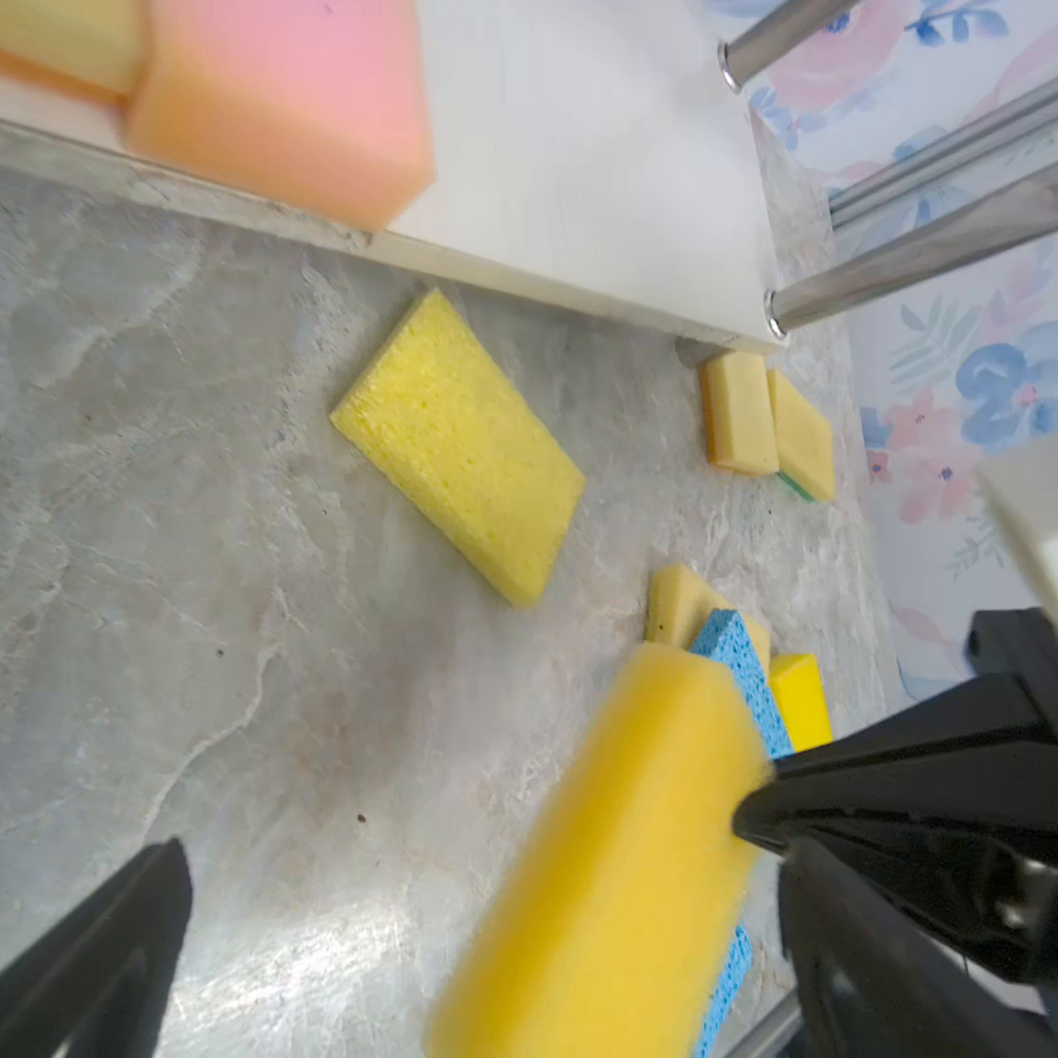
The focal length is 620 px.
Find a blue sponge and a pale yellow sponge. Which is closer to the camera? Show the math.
Blue sponge: at (719, 632), depth ≈ 34.8 cm
Pale yellow sponge: at (437, 418), depth ≈ 26.3 cm
Comparison: 26.3 < 34.8
Answer: pale yellow sponge
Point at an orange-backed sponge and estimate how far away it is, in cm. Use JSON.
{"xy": [590, 968], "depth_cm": 13.9}
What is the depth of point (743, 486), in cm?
48.0
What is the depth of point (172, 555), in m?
0.200
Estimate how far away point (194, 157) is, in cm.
15.2
